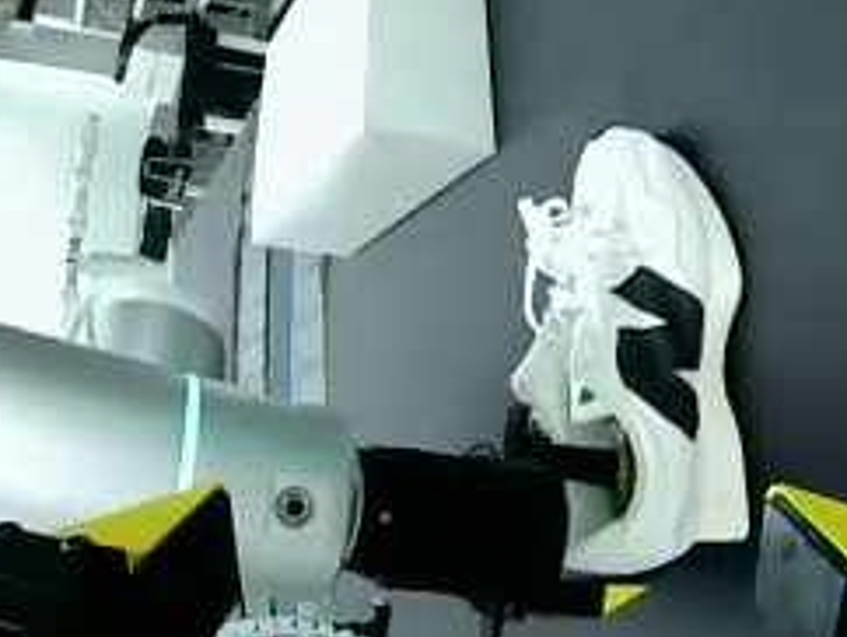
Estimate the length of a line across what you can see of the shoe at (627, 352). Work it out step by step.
True size ≈ 12.0 cm
Endpoints: (525, 356), (721, 350)
Size in the image = √((721 - 525)² + (356 - 350)²) = 196 px
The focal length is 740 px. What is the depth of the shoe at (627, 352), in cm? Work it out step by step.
Depth = focal length · true size / size in the image = 740 · 12.0 / 196 = 45.3 cm
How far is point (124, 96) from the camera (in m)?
4.248
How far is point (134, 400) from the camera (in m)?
0.265
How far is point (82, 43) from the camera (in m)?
4.350
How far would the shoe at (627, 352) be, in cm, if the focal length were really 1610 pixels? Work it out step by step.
Depth = focal length · true size / size in the image = 1610 · 12.0 / 196 = 98.6 cm
